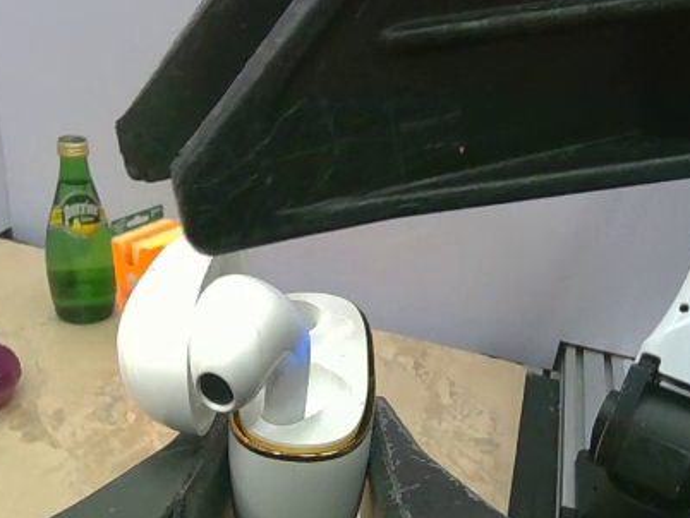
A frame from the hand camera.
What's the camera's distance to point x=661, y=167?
9.8 centimeters
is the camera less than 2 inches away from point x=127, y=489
no
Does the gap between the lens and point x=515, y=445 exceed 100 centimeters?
no
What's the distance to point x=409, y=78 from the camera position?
9.3 centimeters
